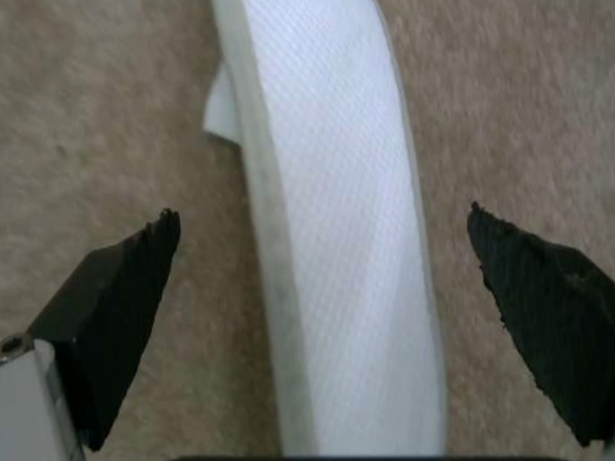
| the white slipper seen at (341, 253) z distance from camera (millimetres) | 130 |
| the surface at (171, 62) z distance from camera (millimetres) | 175 |
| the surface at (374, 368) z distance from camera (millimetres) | 130 |
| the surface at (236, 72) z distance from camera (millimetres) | 125 |
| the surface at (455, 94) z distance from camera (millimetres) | 223 |
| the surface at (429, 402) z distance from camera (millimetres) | 146 |
